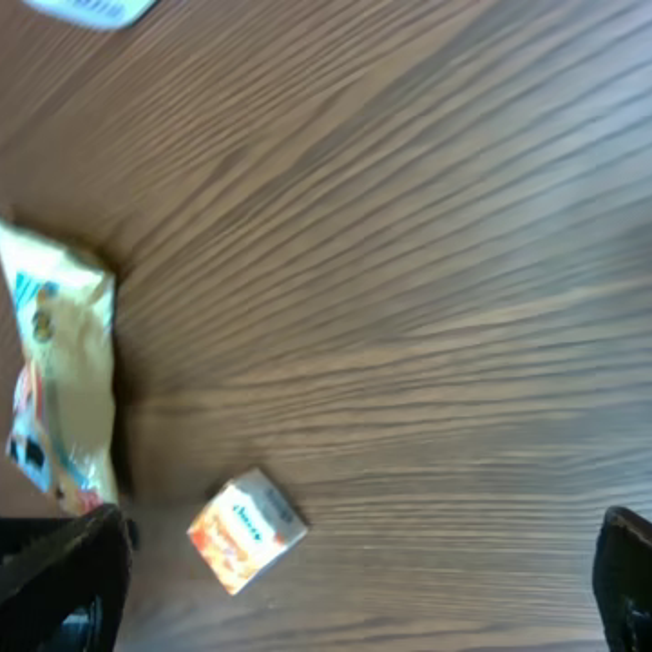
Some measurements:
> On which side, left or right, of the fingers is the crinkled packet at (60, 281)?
Left.
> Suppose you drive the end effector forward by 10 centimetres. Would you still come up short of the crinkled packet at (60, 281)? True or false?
True.
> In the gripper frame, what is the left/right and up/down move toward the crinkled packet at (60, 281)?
Left by 19.1 centimetres, down by 5.8 centimetres.
